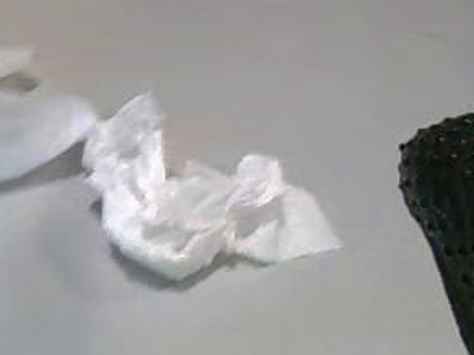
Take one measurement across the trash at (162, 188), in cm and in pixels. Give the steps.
Real size: about 8.7 cm
Opposite edges: (86, 149), (294, 256)
Apparent size = sqrt((294 - 86)^2 + (256 - 149)^2) = 234 px
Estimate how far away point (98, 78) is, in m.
0.336
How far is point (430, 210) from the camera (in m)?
0.093
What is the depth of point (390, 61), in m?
0.371
